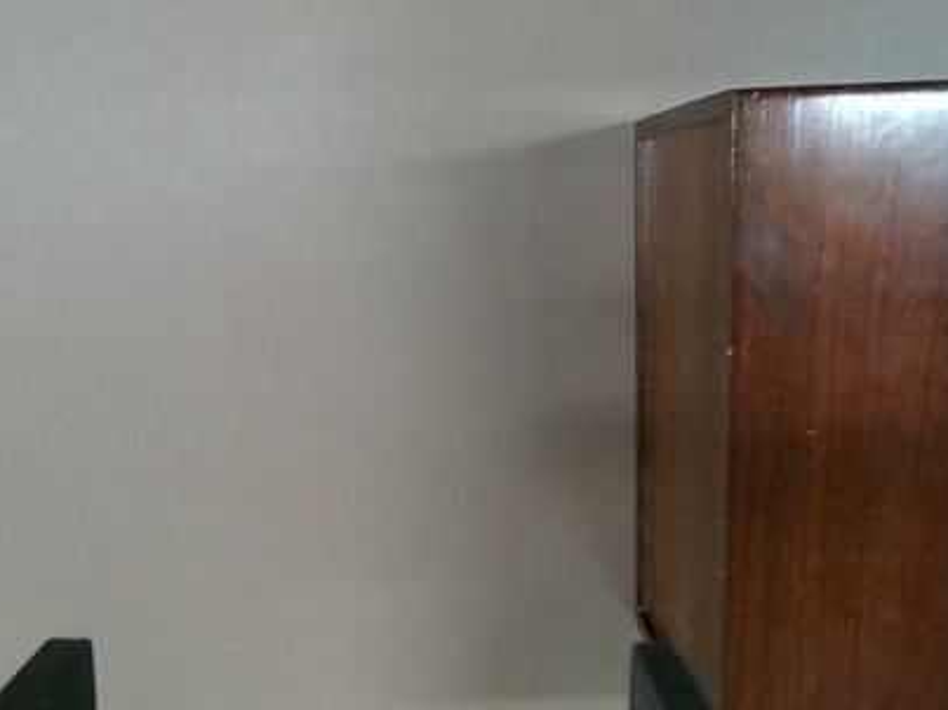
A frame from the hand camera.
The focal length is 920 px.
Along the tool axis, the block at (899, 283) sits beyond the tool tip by 0.238 m.
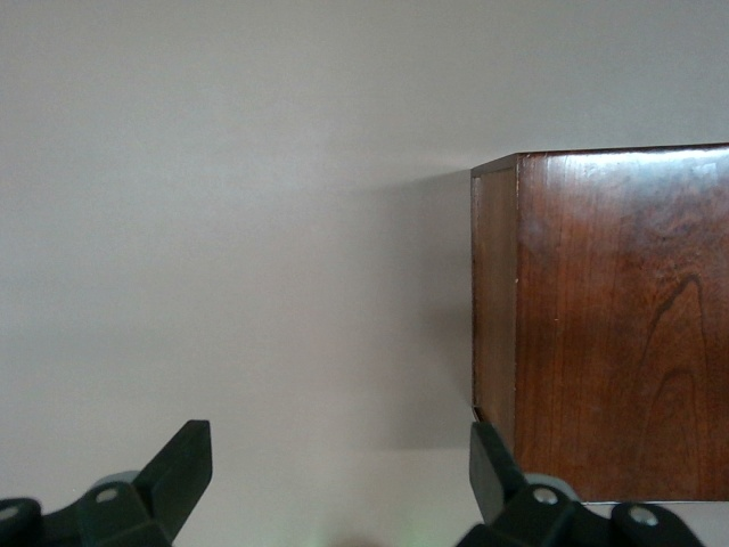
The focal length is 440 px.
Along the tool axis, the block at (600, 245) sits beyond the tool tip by 0.236 m.
